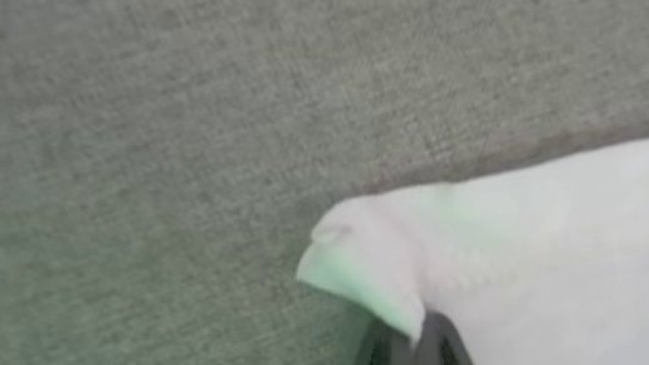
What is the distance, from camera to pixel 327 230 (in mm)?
120

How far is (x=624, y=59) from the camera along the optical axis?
135mm

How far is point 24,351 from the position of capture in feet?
0.372

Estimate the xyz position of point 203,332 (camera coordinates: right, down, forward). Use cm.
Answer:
(-2.2, 2.7, 11.6)

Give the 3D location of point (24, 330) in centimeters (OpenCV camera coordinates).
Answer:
(-5.1, 2.6, 11.4)

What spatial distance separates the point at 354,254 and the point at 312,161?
0.81 inches

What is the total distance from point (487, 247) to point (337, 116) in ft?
0.129

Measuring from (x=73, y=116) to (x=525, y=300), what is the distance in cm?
9.2

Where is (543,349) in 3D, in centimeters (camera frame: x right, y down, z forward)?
(4.3, 3.3, 11.6)

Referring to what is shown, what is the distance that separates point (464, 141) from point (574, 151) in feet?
0.080

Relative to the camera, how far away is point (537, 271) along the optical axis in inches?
4.67

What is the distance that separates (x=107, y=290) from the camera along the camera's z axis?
11.7cm

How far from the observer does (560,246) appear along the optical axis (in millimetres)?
119

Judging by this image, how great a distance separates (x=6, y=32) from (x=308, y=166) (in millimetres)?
60

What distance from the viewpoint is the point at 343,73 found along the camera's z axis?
12.9 cm

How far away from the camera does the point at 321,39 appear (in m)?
0.131

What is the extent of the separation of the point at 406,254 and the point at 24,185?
0.229 ft

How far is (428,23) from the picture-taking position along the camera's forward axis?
134 mm
